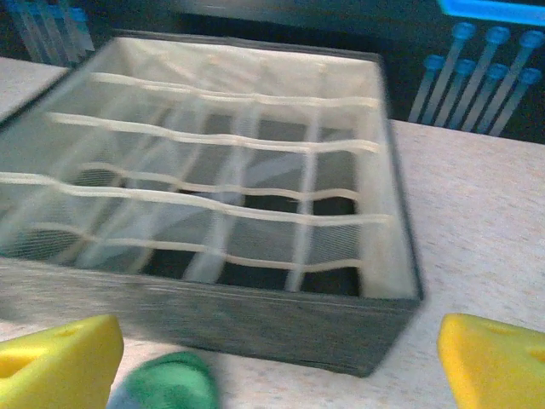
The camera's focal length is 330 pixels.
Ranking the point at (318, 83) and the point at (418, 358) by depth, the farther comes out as the point at (318, 83).
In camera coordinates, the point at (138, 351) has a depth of 24.9 centimeters.
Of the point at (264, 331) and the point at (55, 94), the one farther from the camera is the point at (55, 94).
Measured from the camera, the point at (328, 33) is 42.6 centimeters away.
